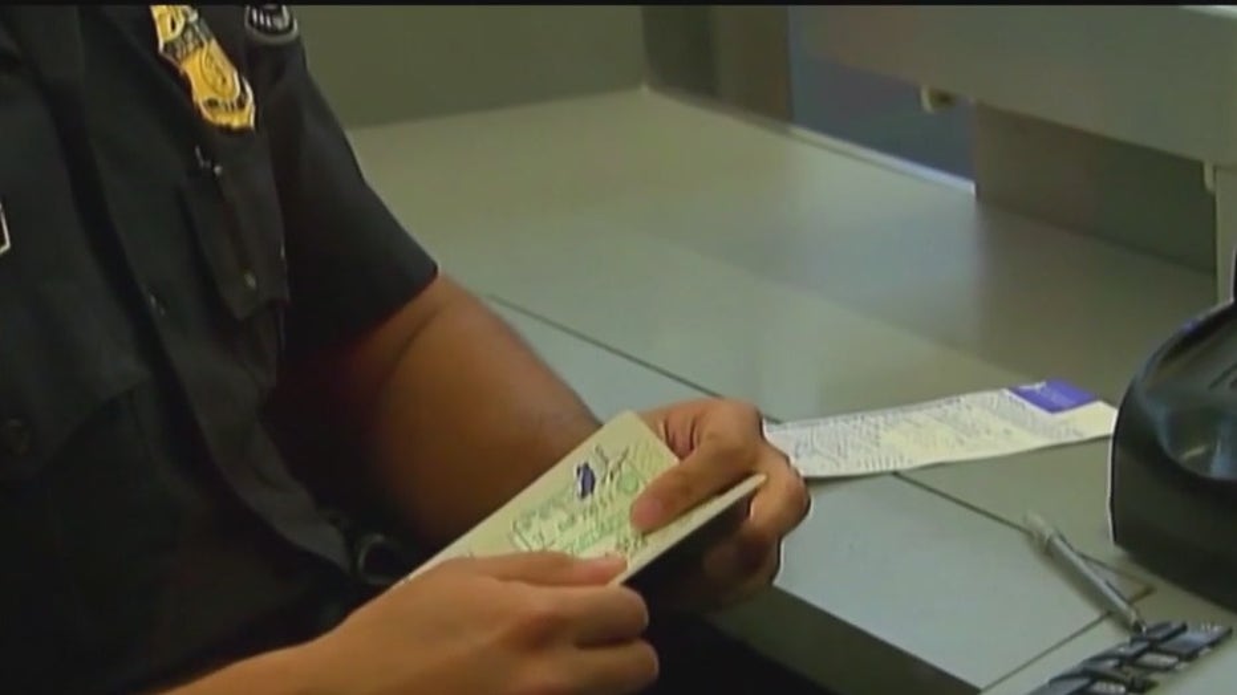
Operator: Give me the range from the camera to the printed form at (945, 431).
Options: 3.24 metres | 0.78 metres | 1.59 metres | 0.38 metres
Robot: 1.59 metres
